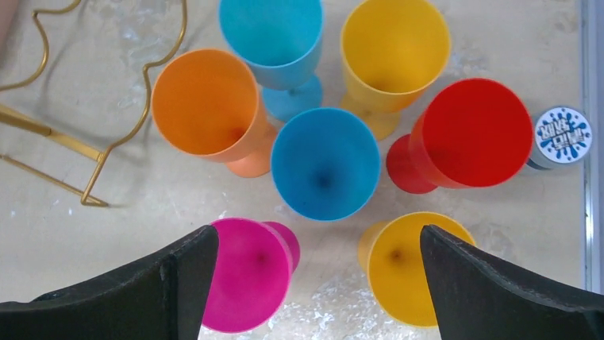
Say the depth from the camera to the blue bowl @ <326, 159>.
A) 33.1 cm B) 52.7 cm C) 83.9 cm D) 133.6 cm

A)

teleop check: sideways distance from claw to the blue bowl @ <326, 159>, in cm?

right: 0.6 cm

